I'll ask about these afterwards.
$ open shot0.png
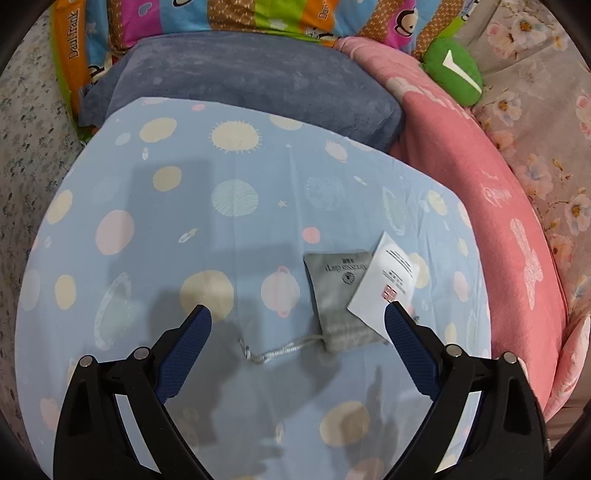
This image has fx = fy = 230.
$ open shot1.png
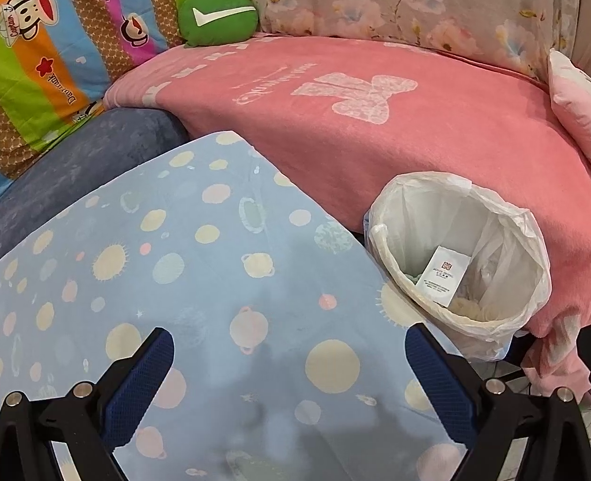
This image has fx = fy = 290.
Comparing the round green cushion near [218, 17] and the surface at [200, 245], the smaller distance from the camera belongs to the surface at [200, 245].
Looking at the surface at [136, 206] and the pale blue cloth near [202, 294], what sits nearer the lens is the pale blue cloth near [202, 294].
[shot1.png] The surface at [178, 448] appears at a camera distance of 8 inches.
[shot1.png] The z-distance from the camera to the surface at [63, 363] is 10 inches.
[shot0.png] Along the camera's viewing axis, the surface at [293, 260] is 8 inches out.
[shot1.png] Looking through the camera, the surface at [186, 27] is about 37 inches away.
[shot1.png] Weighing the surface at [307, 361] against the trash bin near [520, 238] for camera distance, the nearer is the surface at [307, 361].
